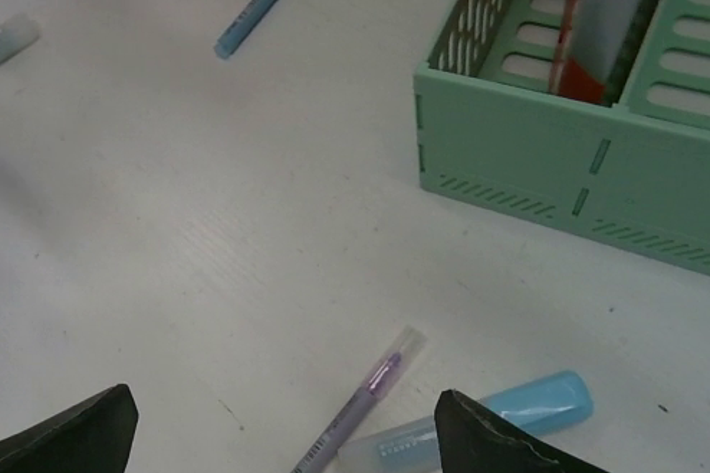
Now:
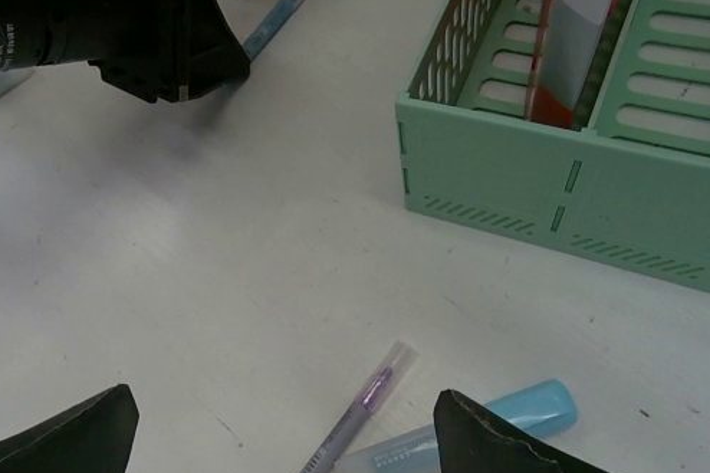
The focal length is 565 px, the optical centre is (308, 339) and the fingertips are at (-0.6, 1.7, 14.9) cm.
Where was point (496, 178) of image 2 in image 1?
[517, 157]
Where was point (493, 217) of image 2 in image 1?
[512, 199]
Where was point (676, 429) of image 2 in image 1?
[696, 426]
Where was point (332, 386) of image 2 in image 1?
[338, 370]
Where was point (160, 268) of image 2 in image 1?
[163, 243]
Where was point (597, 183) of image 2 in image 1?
[624, 164]
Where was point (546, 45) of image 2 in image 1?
[577, 17]
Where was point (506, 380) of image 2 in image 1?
[520, 369]
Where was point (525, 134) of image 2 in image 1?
[551, 109]
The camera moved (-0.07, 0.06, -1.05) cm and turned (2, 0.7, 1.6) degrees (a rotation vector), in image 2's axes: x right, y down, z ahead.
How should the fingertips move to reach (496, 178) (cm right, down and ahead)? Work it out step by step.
Match in image 1: (517, 157)
Lens distortion: small
With the camera's turn undone = (517, 157) rotated by (-2, -0.7, -1.6) degrees = (502, 174)
Disparity in x = 502 - 496 = 6 px, too small to triangulate
Depth ≈ 27.0 cm
Right of the camera = (x - centre x) * depth / focal length = (496 - 308) * 27.0 / 565 = 9.0 cm
Down from the camera = (y - centre y) * depth / focal length = (178 - 339) * 27.0 / 565 = -7.7 cm
Offset = (right, down, depth) - fingertips = (9.0, -7.7, 27.0) - (-0.6, 1.7, 14.9) = (9.6, -9.4, 12.1) cm
Between the fingers? no
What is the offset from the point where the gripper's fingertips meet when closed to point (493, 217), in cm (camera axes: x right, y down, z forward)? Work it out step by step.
Match in image 1: (512, 199)
Lens distortion: small
With the camera's turn undone = (512, 199) rotated by (-2, -0.7, -1.6) degrees = (499, 215)
Disparity in x = 499 - 493 = 6 px, too small to triangulate
Depth ≈ 30.0 cm
Right of the camera = (x - centre x) * depth / focal length = (493 - 308) * 30.0 / 565 = 9.8 cm
Down from the camera = (y - centre y) * depth / focal length = (217 - 339) * 30.0 / 565 = -6.5 cm
Offset = (right, down, depth) - fingertips = (9.8, -6.5, 30.0) - (-0.6, 1.7, 14.9) = (10.4, -8.2, 15.1) cm
Between the fingers? no
